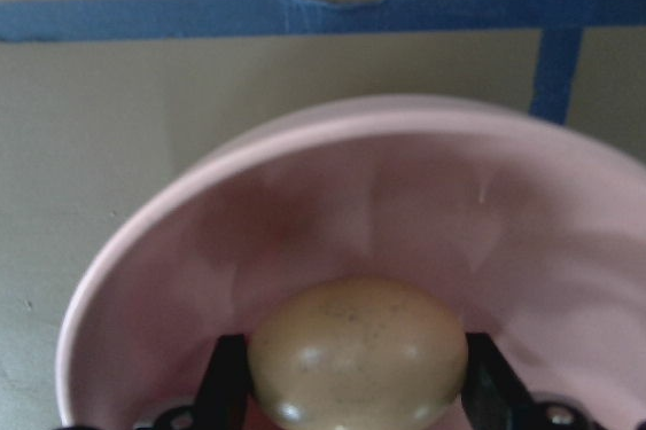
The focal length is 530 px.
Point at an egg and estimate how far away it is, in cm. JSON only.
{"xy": [357, 362], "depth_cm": 12.9}
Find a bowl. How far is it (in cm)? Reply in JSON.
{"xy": [515, 217], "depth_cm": 13.1}
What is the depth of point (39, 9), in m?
0.12
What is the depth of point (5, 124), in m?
0.14
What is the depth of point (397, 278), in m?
0.15
